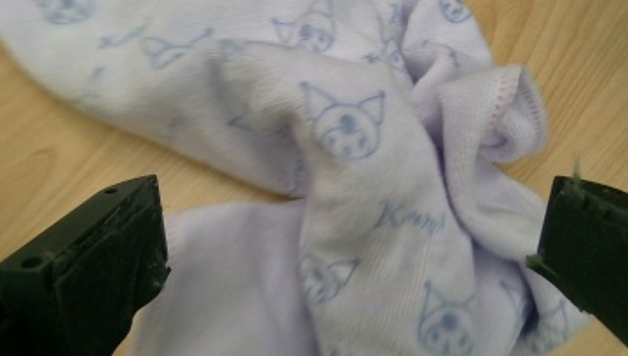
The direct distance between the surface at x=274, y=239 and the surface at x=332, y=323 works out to 4.8 cm.
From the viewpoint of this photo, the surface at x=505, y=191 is 19.1 cm away.
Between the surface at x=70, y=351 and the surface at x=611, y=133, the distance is 27.3 cm.
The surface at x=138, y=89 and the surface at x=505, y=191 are 18.0 cm apart.
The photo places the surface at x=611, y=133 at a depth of 22.1 cm.
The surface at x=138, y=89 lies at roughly 16.3 cm from the camera.
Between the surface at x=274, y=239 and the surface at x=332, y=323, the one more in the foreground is the surface at x=332, y=323.
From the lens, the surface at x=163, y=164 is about 17.9 cm away.
